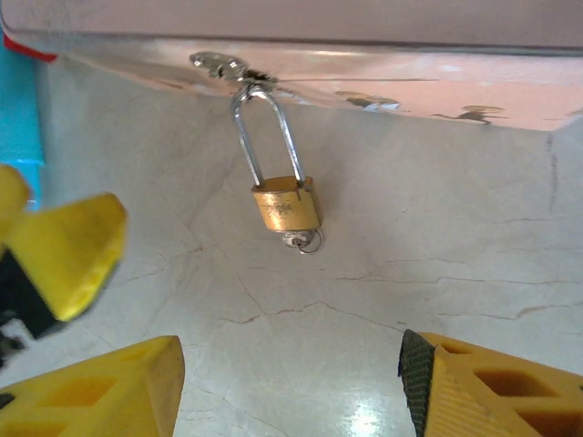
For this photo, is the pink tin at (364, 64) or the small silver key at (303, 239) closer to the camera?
pink tin
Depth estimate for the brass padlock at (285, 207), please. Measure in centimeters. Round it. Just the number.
17
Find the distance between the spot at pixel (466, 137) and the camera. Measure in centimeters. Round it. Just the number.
16
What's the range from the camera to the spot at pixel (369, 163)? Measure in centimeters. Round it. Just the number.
18
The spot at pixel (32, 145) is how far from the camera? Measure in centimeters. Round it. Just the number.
27
